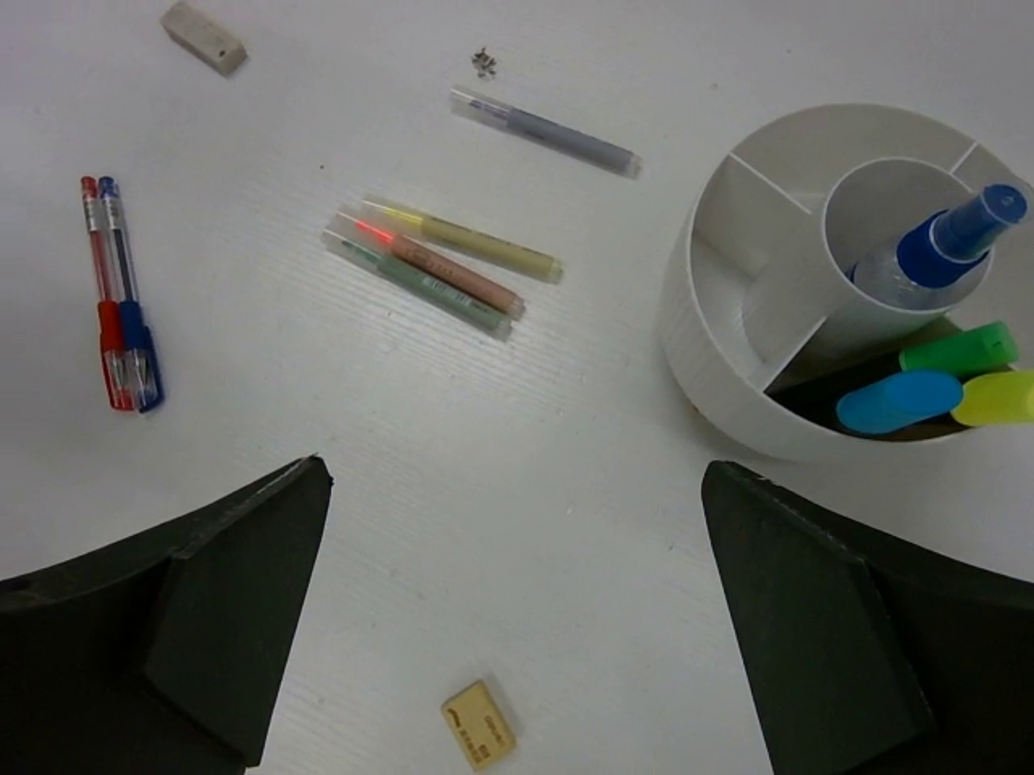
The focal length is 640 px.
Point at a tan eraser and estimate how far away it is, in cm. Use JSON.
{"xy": [479, 724], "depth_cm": 29.0}
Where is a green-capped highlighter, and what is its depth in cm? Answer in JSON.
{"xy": [957, 347], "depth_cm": 22.8}
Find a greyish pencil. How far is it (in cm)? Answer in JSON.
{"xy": [545, 131], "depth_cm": 36.7}
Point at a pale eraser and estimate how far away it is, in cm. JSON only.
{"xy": [204, 36], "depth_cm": 38.9}
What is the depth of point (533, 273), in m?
0.351
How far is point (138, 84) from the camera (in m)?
0.395
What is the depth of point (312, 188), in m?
0.372
